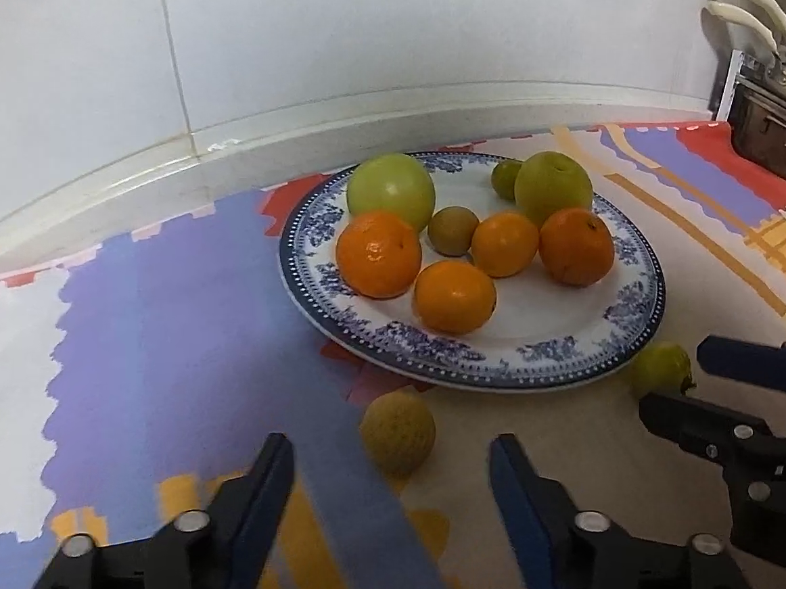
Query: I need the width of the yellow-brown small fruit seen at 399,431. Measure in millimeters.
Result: 26 mm
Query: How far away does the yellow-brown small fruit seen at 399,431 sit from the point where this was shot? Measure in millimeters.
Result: 133 mm
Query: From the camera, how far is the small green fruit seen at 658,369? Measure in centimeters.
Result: 14.4 cm
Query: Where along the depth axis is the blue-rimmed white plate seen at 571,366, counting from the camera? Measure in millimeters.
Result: 159 mm
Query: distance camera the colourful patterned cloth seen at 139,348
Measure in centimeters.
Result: 18.5 cm
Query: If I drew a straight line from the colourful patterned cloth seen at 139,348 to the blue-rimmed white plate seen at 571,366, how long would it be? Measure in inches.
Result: 8.0 in
